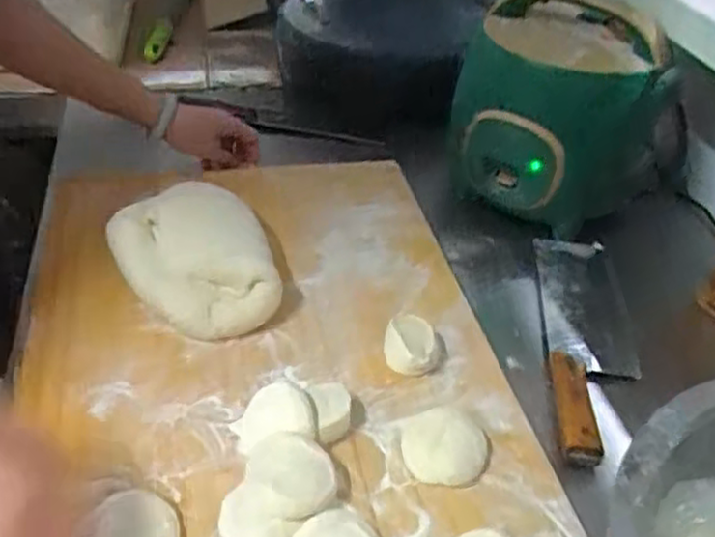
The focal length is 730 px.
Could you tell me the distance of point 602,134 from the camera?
2.697ft

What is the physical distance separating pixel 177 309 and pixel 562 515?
1.228ft

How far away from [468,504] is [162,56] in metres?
0.944

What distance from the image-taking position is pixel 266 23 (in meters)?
1.301

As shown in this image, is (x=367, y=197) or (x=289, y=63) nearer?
(x=367, y=197)

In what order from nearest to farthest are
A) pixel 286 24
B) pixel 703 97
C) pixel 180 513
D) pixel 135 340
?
1. pixel 180 513
2. pixel 135 340
3. pixel 703 97
4. pixel 286 24

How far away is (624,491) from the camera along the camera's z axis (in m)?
0.441

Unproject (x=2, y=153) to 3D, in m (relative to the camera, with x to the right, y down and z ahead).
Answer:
(-0.614, -0.200, 1.271)

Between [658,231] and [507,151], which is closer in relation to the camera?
[507,151]

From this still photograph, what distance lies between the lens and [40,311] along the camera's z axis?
0.707 meters

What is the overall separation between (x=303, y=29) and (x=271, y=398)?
2.189 ft

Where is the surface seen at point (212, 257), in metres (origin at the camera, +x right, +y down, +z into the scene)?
(-0.137, -0.010, 0.693)

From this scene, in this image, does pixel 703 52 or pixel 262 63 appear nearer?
pixel 703 52

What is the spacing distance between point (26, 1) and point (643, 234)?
79.1 cm

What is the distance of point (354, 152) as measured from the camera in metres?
1.011

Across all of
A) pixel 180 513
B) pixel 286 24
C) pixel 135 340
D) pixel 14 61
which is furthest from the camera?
pixel 286 24

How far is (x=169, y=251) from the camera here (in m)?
0.702

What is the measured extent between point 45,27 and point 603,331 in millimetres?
661

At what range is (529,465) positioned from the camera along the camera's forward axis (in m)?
0.582

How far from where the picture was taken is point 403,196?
2.931 feet

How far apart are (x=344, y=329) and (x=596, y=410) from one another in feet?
0.778

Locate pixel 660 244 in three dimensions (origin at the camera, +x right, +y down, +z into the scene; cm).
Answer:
(40.4, -3.2, 98.1)

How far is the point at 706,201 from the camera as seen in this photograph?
95.2 centimetres
